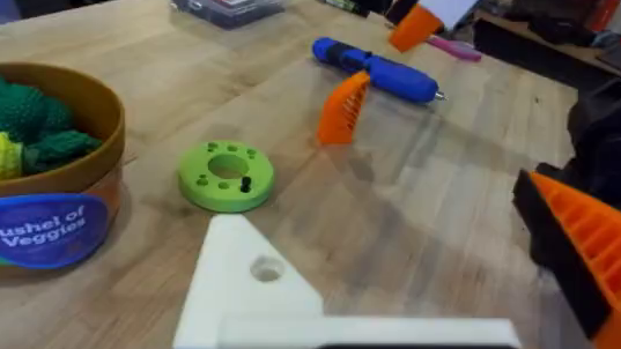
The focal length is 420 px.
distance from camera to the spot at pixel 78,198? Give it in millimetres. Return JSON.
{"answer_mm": 263}
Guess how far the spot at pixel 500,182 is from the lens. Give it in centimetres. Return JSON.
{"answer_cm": 51.7}
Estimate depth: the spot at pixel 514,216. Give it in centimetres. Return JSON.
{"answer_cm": 46.7}
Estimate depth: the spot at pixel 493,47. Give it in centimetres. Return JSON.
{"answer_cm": 170.6}
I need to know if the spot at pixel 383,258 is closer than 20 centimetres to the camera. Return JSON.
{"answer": false}
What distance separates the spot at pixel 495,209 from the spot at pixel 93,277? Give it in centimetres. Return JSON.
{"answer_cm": 40.0}
